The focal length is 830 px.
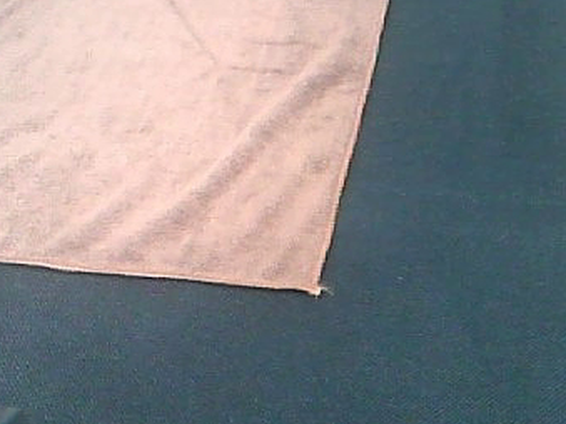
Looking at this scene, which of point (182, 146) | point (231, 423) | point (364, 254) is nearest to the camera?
point (231, 423)

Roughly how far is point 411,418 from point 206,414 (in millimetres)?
98

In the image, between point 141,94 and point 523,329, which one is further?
point 141,94

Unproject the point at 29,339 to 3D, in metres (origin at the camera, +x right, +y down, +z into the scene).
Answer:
(-0.133, 0.067, 0.439)

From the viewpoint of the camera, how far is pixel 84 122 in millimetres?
553

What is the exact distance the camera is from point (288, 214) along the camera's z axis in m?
0.483

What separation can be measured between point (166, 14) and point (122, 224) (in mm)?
208

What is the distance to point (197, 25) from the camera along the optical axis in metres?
0.616

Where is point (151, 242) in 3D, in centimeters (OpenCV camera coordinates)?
(-7.5, 1.8, 47.7)

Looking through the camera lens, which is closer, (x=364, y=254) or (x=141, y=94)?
(x=364, y=254)

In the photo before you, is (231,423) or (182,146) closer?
(231,423)

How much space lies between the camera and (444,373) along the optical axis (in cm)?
40.4

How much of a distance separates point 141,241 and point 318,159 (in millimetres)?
119

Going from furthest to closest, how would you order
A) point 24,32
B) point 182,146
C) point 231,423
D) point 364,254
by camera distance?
point 24,32, point 182,146, point 364,254, point 231,423

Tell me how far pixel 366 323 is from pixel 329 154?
5.00 inches

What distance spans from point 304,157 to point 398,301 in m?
0.122

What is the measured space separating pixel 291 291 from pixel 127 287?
0.295 feet

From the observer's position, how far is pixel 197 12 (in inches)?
24.69

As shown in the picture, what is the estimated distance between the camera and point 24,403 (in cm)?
41.4

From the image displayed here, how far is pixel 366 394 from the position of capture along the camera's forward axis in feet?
1.312

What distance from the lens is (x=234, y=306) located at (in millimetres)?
443

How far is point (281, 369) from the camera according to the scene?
41.3 centimetres

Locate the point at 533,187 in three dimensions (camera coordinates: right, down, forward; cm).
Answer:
(14.5, -1.4, 48.2)
